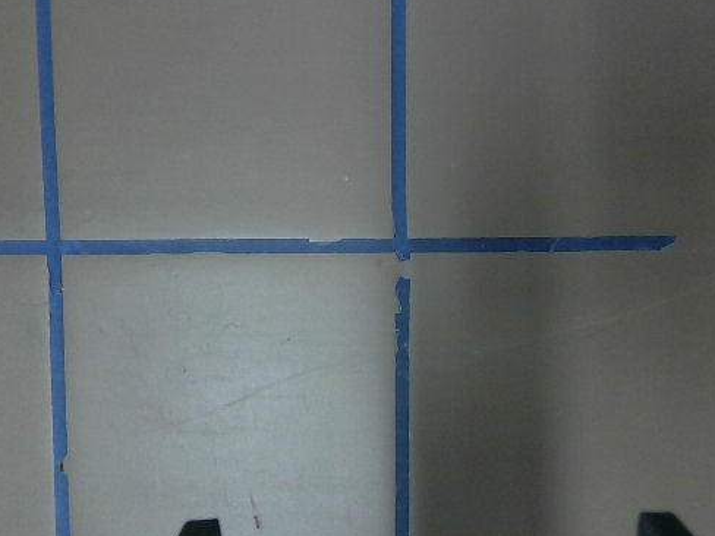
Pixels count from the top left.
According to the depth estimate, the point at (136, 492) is 18.9 inches from the camera.
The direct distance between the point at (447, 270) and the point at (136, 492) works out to 10.6 inches.
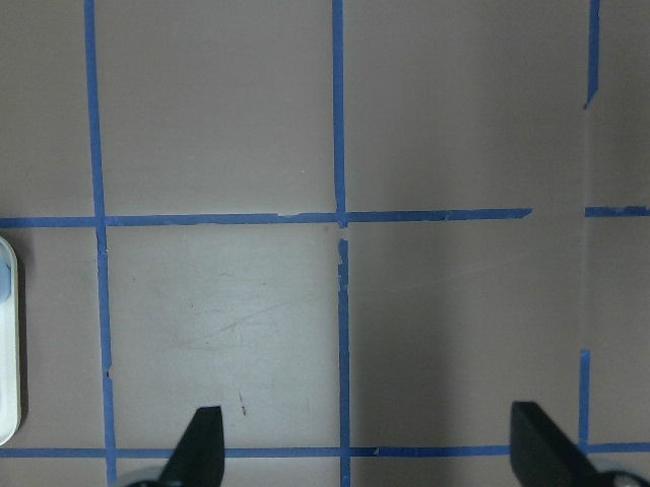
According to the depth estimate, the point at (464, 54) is 17.7 inches from the camera.
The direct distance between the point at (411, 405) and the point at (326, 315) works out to 5.0 inches.
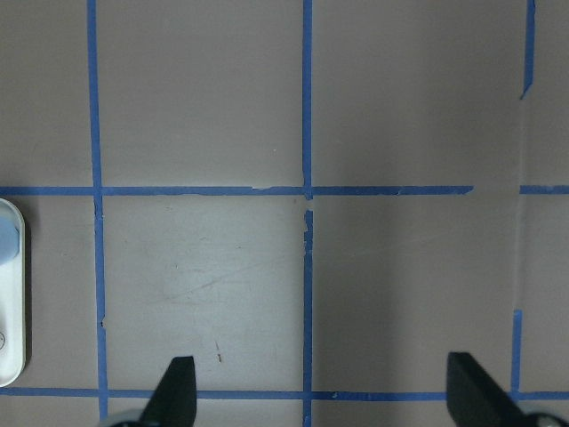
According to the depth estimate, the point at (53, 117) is 18.3 inches from the camera.
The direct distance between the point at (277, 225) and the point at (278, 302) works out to 3.5 inches.
